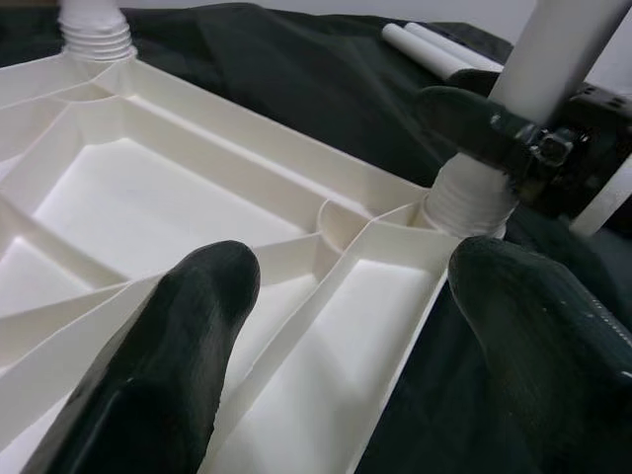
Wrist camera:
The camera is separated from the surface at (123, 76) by 30.6 centimeters.
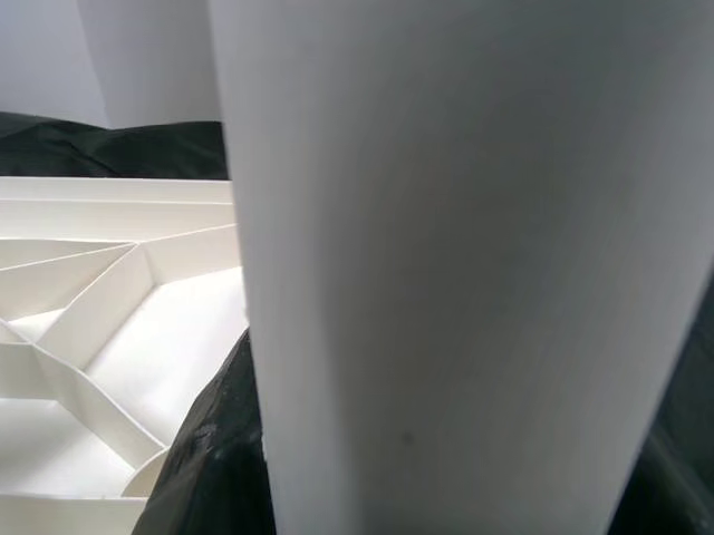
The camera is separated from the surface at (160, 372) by 25.6 centimeters.
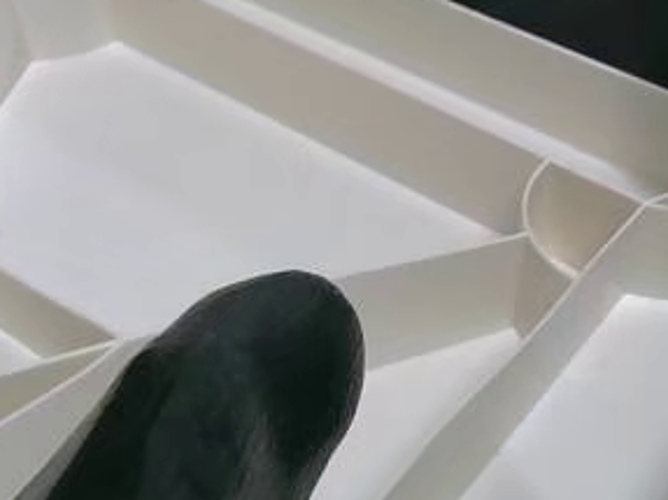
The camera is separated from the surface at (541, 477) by 20.5 centimeters.
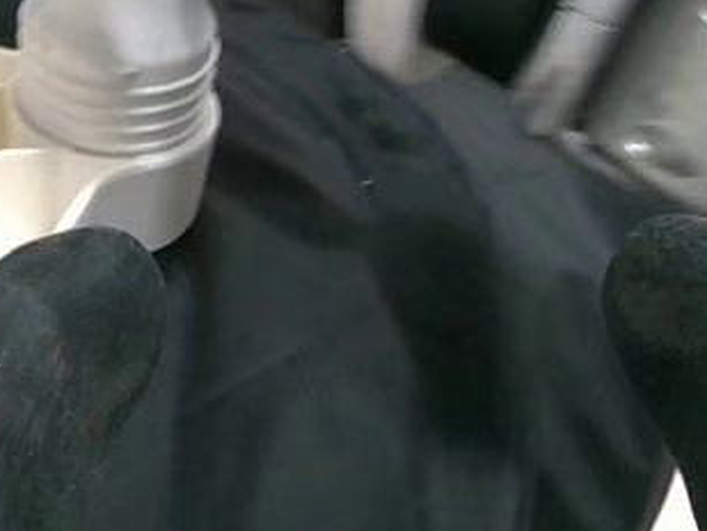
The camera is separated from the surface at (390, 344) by 30.0 centimeters.
